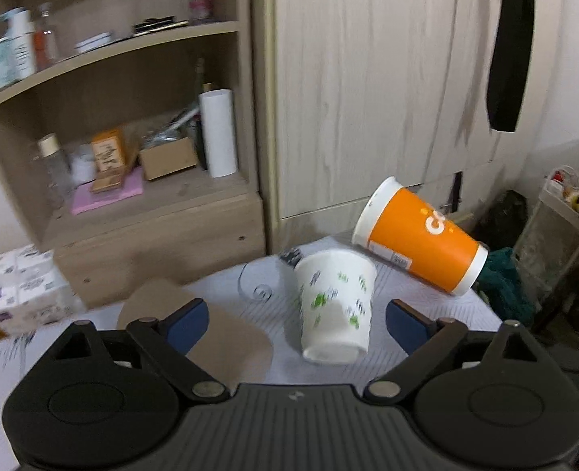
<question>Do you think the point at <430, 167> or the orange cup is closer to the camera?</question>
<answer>The orange cup is closest.</answer>
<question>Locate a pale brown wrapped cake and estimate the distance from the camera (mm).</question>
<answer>I can't answer that: there isn't a pale brown wrapped cake in the photo.</answer>
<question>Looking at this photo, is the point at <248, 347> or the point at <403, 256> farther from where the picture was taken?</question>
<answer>I'd go with the point at <403, 256>.</answer>
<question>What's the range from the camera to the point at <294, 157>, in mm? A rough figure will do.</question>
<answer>Estimated at 505 millimeters.</answer>
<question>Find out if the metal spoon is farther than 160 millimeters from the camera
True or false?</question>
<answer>I don't see any metal spoon in this image.</answer>
